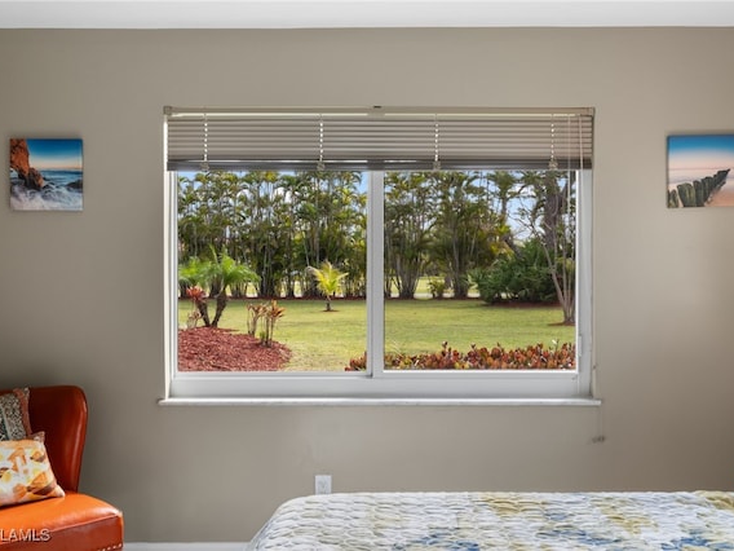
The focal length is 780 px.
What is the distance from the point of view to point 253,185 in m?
3.56

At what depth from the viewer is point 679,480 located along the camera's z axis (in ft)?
11.1

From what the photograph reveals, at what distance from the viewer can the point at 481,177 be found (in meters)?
3.55

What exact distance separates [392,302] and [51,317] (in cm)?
150

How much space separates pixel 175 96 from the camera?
340 cm

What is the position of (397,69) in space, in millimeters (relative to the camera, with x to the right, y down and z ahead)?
(132, -892, 3393)

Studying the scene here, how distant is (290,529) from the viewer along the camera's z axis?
200cm

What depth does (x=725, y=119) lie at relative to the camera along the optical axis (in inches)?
133

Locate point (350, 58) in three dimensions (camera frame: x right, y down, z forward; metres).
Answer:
(-0.07, -0.94, 3.39)

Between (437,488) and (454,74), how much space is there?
180 cm

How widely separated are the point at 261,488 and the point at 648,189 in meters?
2.12

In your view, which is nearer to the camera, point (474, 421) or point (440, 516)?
point (440, 516)

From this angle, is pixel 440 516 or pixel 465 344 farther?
pixel 465 344

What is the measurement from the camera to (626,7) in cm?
315

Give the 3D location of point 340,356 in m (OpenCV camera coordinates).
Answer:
(-0.12, 0.37, 3.58)

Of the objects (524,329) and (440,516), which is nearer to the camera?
(440,516)

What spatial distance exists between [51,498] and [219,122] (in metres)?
1.67

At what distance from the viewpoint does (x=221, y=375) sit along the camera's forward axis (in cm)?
356

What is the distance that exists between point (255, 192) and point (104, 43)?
2.95ft

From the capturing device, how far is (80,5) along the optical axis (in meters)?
3.14

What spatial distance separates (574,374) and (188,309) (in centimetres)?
177
